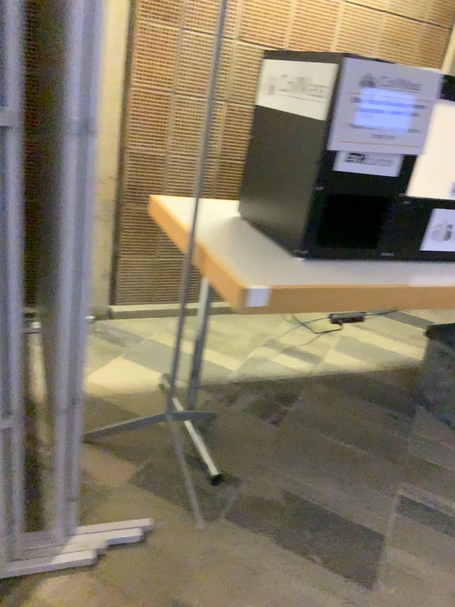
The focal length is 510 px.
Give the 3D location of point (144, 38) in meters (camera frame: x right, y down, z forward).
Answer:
(-0.33, -1.03, 2.01)

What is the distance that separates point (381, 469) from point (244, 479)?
0.51 metres

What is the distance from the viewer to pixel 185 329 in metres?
2.39

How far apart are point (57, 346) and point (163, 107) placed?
4.79 feet

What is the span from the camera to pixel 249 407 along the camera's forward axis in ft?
6.55

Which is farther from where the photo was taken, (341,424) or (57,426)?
(341,424)

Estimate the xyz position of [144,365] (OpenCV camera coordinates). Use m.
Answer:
(-0.35, 0.29, 2.13)

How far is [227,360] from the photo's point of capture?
7.53 feet

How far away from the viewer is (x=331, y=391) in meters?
2.21

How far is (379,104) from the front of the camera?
128cm

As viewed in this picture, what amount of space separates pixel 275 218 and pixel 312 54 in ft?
1.41

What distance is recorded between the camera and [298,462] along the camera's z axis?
1749mm

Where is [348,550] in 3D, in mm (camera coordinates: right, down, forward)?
(345, 718, 1434)

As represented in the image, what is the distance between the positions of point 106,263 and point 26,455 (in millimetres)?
1057

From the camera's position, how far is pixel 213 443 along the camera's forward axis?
1770 mm

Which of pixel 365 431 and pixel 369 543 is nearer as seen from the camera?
pixel 369 543

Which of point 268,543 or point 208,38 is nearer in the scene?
point 268,543

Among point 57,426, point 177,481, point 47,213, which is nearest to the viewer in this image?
point 57,426

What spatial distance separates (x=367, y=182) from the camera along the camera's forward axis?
137cm

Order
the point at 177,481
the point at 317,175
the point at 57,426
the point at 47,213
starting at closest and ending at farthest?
the point at 57,426 → the point at 317,175 → the point at 177,481 → the point at 47,213

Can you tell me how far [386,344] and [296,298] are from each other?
1.67 meters

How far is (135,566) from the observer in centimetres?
128

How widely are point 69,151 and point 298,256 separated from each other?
73 centimetres
